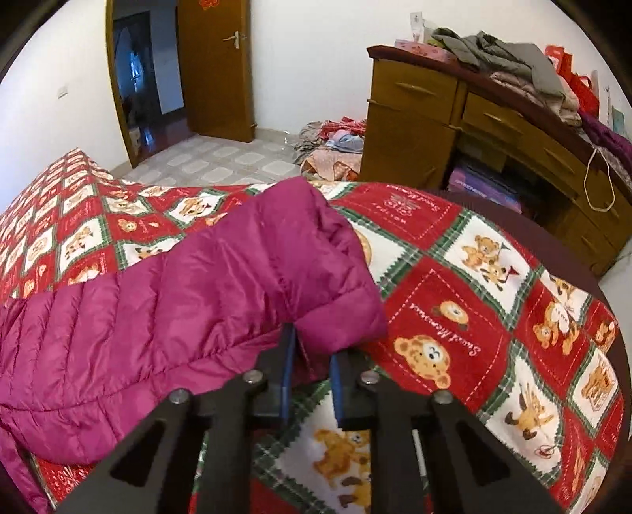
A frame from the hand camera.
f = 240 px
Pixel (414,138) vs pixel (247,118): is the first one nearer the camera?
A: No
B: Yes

B

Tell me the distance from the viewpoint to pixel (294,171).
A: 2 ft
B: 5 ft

B

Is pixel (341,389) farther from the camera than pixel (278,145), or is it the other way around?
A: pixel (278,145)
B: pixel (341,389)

A

